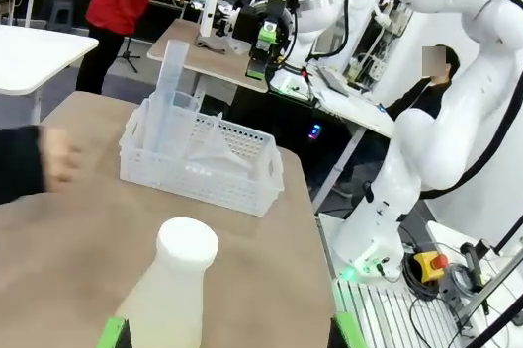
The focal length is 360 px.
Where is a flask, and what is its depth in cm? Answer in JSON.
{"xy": [168, 303], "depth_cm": 31.4}
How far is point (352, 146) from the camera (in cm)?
195.4
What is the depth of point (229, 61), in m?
1.810
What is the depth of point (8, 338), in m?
0.326
